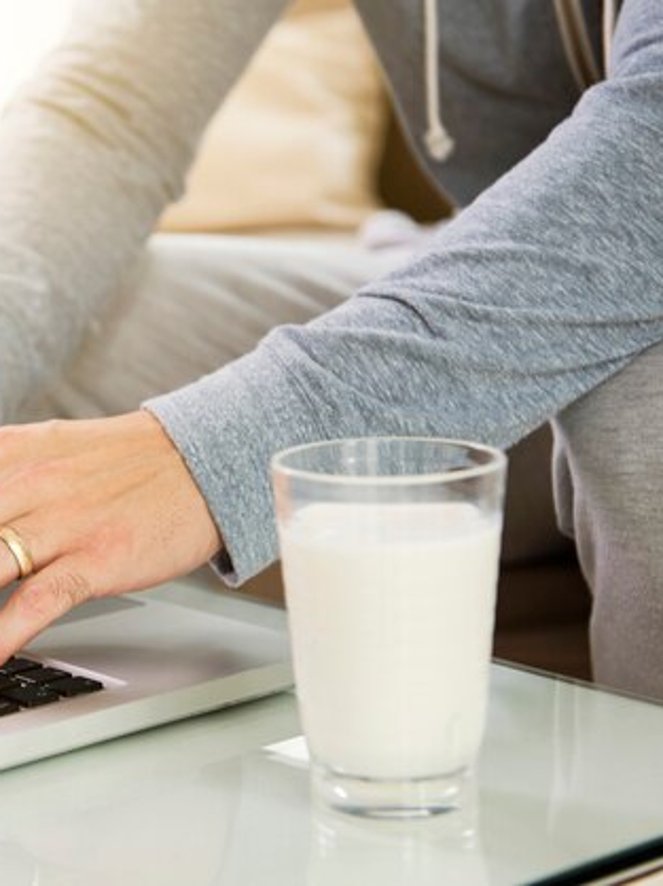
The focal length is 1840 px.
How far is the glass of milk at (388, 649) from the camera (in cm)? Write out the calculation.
Opposite edges: (388, 436), (388, 817)
True size ~ 12.2 cm
Size in pixels = 817 - 436 = 381 px
Distance from the camera = focal length * true size / size in pixels = 1840 * 12.2 / 381 = 58.9 cm
